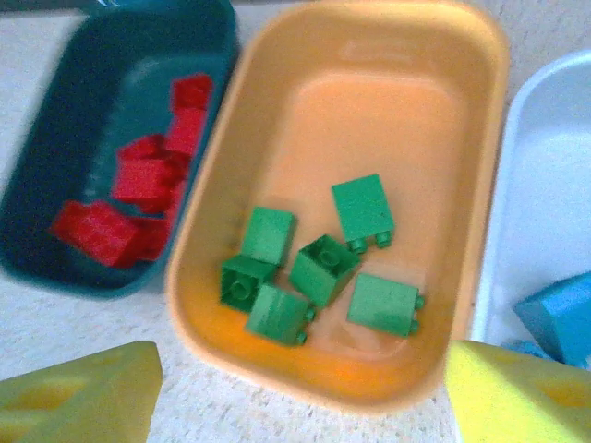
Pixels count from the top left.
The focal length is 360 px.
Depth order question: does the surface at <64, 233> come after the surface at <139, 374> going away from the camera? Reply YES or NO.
YES.
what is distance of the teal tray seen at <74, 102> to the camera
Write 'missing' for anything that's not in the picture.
About 30.7 centimetres.
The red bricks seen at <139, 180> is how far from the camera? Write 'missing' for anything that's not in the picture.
About 26.9 centimetres.
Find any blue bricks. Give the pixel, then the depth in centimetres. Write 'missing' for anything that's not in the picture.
<563, 315>, 17.2 centimetres
